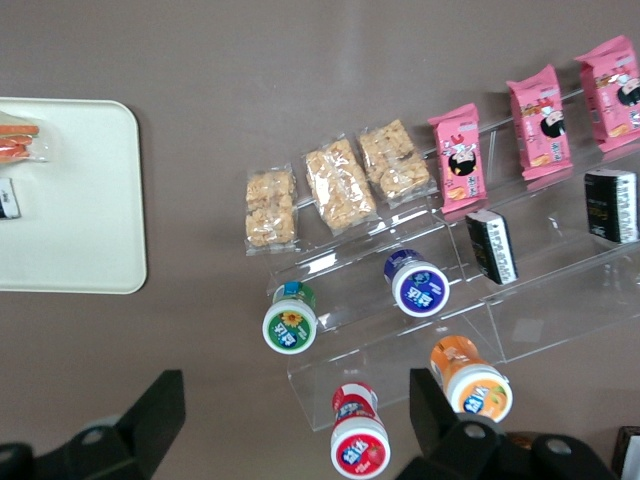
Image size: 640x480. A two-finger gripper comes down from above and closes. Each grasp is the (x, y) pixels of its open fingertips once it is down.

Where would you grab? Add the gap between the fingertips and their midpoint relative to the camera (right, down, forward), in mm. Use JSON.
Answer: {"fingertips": [[241, 220], [305, 218]], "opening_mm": 85, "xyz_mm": [-68, -28, 515]}

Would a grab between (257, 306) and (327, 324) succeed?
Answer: Yes

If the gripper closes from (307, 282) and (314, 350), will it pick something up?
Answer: Yes

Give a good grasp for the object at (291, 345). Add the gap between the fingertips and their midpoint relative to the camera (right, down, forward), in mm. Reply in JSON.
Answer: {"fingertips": [[257, 311], [325, 325]], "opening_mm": 75, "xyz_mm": [-36, 85, 422]}

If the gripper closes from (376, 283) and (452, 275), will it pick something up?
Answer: Yes

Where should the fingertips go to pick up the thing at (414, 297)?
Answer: [[386, 302], [443, 260]]

